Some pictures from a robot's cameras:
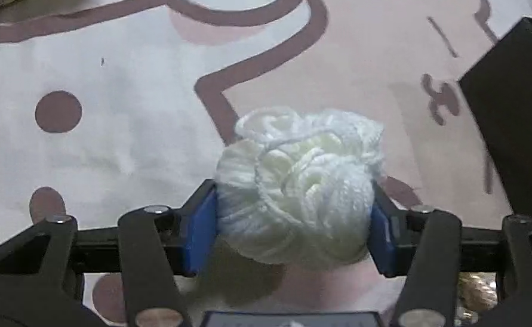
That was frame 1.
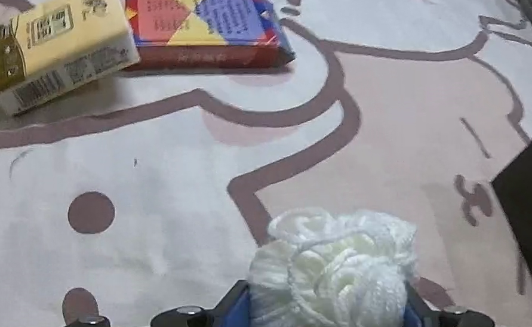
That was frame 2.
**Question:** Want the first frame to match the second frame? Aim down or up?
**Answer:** Up.

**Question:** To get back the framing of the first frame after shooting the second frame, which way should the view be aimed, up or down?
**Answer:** Down.

